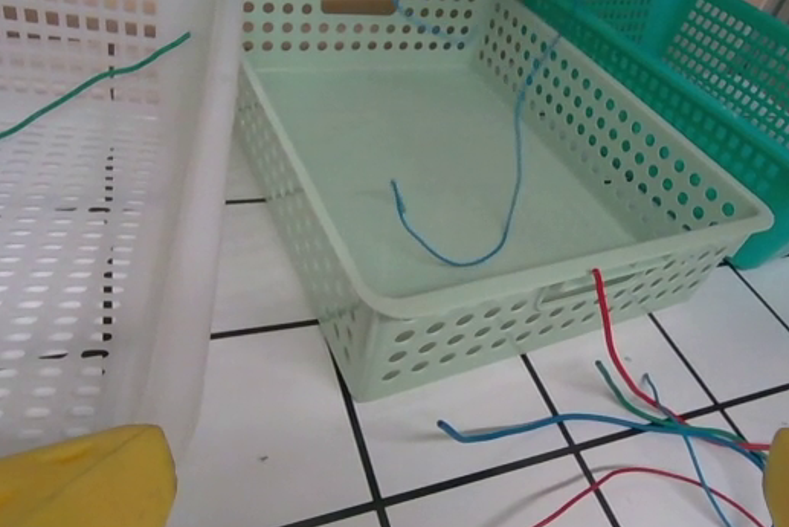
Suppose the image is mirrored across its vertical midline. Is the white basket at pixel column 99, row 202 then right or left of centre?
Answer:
Right
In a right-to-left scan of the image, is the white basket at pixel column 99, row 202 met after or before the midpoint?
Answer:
After
